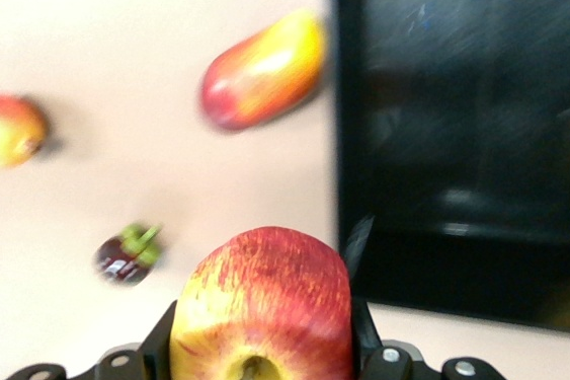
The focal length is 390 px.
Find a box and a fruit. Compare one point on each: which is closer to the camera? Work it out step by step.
Box: pixel (423, 124), depth ≈ 32.1 cm
Fruit: pixel (3, 129), depth ≈ 38.9 cm
Depths: 32.1 < 38.9
Answer: box
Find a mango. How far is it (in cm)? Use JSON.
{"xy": [262, 72], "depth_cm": 28.6}
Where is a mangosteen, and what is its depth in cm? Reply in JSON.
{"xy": [125, 253], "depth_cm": 42.4}
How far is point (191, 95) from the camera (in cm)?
37.1
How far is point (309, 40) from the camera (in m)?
0.28
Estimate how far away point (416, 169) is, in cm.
33.8
